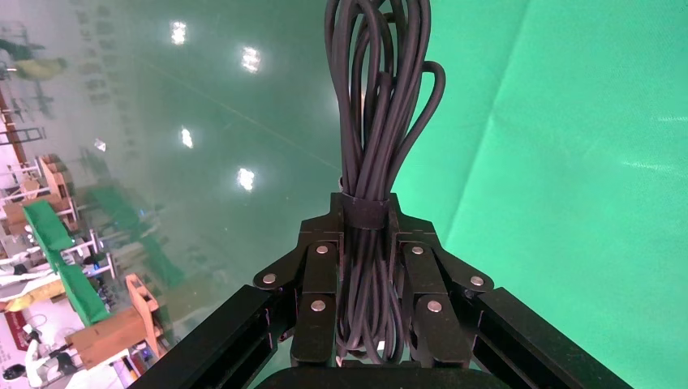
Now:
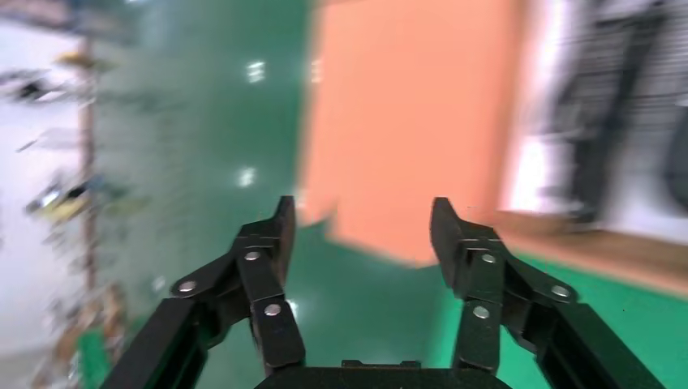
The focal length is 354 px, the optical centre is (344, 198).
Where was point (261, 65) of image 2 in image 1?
out of view
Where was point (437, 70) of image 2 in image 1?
out of view
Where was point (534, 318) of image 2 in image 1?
on the gripper
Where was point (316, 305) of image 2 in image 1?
[281, 50]
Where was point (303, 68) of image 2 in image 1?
out of view
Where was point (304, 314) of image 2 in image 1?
[268, 67]
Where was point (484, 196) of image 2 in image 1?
out of view
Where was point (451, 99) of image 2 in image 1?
out of view
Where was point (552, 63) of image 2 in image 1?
out of view
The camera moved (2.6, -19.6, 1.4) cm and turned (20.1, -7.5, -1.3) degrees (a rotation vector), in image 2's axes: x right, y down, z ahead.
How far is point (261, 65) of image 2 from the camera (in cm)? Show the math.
Same point in image 1: out of view, so can't triangulate
Depth ~ 61.4 cm
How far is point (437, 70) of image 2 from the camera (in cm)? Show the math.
Same point in image 1: out of view, so can't triangulate
Depth ~ 34.4 cm
